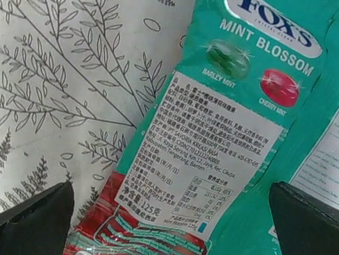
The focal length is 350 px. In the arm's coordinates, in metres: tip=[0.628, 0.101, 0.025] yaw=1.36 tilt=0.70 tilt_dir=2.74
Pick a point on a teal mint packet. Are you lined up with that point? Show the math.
Teal mint packet: pixel (223, 105)
Where the gripper would land if lowered vertically: (171, 188)
Error right in the picture: about 0.019 m
Error up in the picture: about 0.036 m
Picture right, in the arm's axes = (cos(yaw), sin(yaw)) = (cos(1.36), sin(1.36)) = (0.209, 0.978)
Picture up, in the arm's axes = (-sin(yaw), cos(yaw)) = (-0.978, 0.209)
Move = error right * picture right + error up * picture up = 0.019 * (0.209, 0.978) + 0.036 * (-0.978, 0.209) = (-0.031, 0.026) m
New position = tip + move = (0.628, 0.101) + (-0.031, 0.026) = (0.597, 0.127) m
Distance to move = sqrt((-0.031)^2 + 0.026^2) = 0.040 m
Lined up (within 0.02 m)? 0.040 >= 0.02, so no
